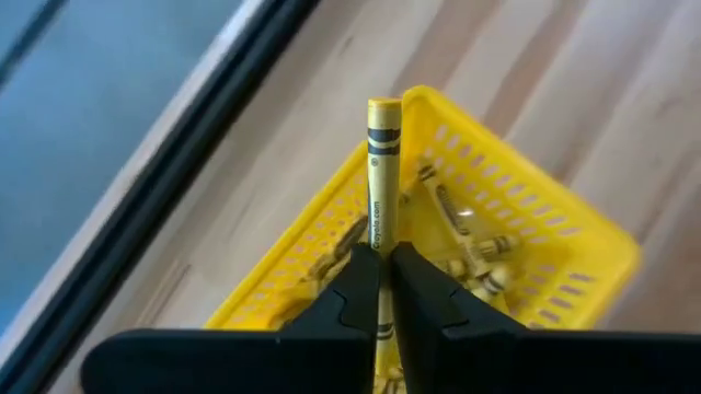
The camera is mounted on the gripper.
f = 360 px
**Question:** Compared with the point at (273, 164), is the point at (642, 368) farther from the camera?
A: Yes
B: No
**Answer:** B

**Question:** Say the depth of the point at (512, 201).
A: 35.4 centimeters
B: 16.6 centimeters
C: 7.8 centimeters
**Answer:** B

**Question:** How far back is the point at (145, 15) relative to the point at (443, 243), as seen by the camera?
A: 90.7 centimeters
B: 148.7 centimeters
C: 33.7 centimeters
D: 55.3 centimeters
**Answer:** A

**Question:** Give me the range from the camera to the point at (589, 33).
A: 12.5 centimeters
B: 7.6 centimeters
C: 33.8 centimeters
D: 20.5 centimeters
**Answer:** D

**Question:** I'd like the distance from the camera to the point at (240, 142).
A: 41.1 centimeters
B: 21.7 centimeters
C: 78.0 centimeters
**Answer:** B

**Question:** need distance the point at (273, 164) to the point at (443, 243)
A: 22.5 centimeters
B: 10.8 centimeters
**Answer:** B

